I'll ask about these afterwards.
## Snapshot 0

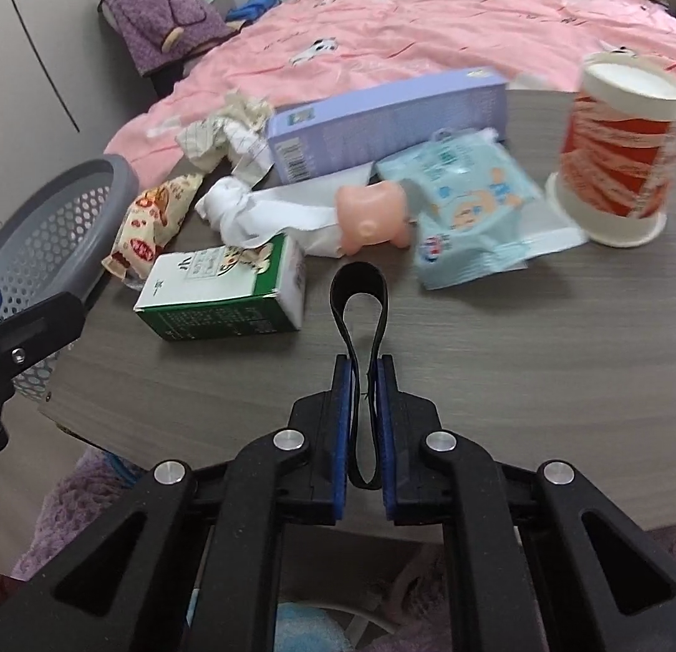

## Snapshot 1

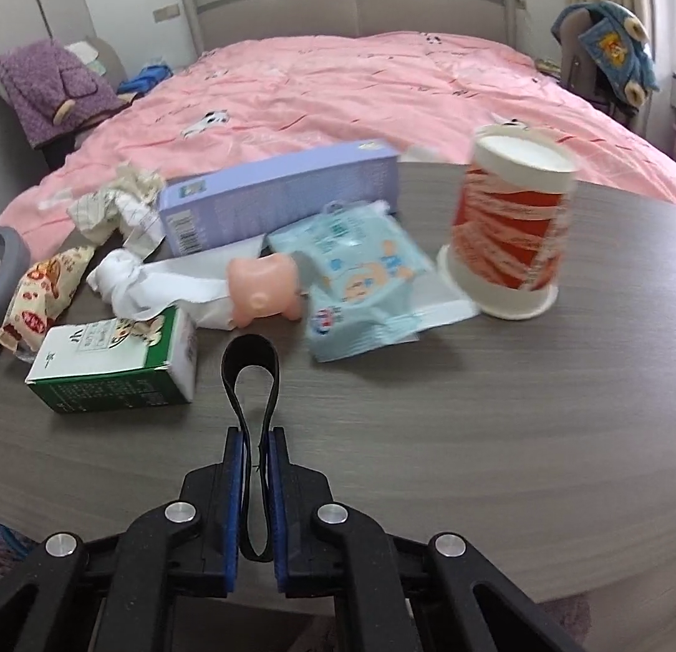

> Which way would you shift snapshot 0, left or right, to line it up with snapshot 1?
left
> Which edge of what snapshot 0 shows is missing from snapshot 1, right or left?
left
